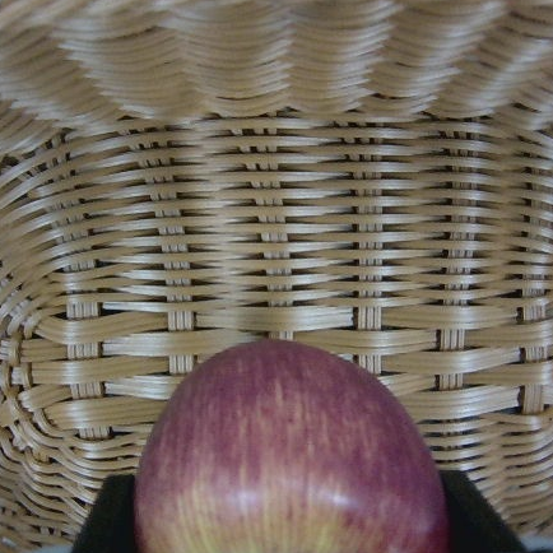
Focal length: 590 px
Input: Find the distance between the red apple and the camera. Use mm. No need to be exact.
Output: 120 millimeters from the camera.
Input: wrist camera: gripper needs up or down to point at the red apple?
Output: Up, in the image.
